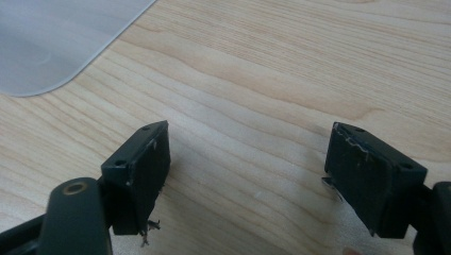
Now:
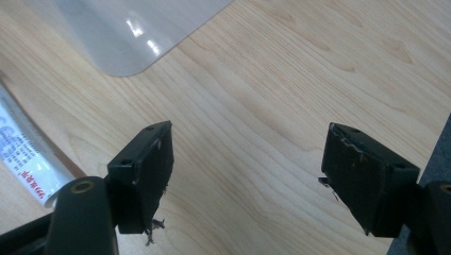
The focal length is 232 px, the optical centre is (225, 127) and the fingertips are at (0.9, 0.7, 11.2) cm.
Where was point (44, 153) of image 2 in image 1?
out of view
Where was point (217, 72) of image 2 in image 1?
[182, 53]
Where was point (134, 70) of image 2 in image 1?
[60, 81]
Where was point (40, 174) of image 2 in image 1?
out of view
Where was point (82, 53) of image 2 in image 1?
out of view
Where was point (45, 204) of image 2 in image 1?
out of view
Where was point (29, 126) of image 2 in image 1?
out of view
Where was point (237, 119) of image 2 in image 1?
[229, 103]
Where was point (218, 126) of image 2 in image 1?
[199, 121]
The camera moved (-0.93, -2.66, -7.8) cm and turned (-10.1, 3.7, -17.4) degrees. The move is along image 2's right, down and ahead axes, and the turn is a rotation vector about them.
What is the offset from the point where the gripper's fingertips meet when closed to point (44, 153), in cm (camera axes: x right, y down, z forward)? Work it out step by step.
Match in image 1: out of view, so can't triangulate
Depth by eye ≈ 14.7 cm
Right of the camera = (x - centre x) · depth / focal length = (44 - 225) · 14.7 / 232 = -11.5 cm
Down from the camera = (y - centre y) · depth / focal length = (153 - 127) · 14.7 / 232 = 1.6 cm
From the fingertips = (right, down, depth) - fingertips = (-11.5, 1.6, 14.7) - (0.9, 0.7, 11.2) = (-12.4, 0.9, 3.5) cm
If I closed now, would that point be between the fingertips? no
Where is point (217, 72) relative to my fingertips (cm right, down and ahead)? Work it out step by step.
Match in image 1: (182, 53)
Lens distortion: small
Without the rotation = (182, 53) rotated by (10.1, -3.7, 17.4) degrees = (195, -9)
Parallax in y = -9 - 72 = -81 px
Pixels from centre = -9 - 127 = -136 px
Depth = (focal length · move down - pixels from centre · move ahead) / parallax = (232 · (-2.66) - (-136) · (-7.8)) / (-81) = (-617.12 - 1060.8) / (-81) = -1677.92 / (-81) = 20.7 cm
Right of the camera = (x - centre x) · depth / focal length = (217 - 225) · 20.7 / 232 = -0.7 cm
Down from the camera = (y - centre y) · depth / focal length = (72 - 127) · 20.7 / 232 = -4.9 cm
From the fingertips = (right, down, depth) - fingertips = (-0.7, -4.9, 20.7) - (0.9, 0.7, 11.2) = (-1.6, -5.6, 9.5) cm
If I closed now, would that point be between the fingertips? no
